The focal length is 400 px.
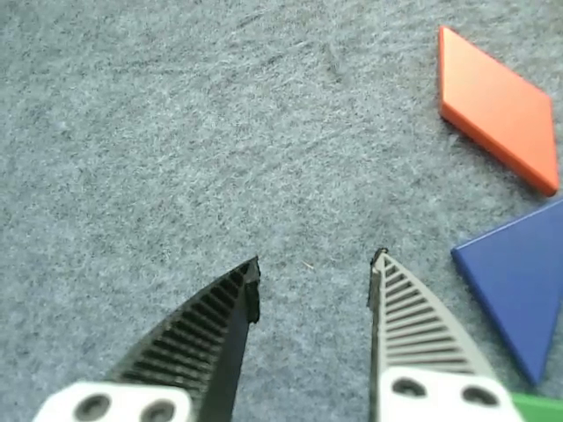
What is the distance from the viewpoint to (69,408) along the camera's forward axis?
7.0 centimetres

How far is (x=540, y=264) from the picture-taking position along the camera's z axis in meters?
0.13

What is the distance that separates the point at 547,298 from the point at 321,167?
3.49 inches

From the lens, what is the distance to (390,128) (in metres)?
0.16

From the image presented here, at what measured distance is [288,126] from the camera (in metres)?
0.17

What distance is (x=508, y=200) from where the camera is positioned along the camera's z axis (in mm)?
141

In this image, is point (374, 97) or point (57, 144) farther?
point (57, 144)

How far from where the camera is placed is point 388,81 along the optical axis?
163 millimetres

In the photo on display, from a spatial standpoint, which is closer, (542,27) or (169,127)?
(542,27)

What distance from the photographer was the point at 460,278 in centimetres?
13.9

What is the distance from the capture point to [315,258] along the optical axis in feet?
0.50

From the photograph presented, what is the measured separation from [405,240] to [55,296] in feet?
0.50

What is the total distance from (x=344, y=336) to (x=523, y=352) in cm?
5.6

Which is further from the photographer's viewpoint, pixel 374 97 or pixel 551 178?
pixel 374 97

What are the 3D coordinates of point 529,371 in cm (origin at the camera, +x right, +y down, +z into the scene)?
(7.5, 4.8, 12.0)

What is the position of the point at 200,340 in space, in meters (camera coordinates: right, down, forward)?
(-0.019, 0.030, 0.092)

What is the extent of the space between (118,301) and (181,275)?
31 millimetres

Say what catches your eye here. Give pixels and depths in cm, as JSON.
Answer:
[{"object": "orange parallelogram", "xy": [496, 105], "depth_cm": 14.0}, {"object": "dark blue triangle", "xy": [520, 281], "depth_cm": 12.6}]
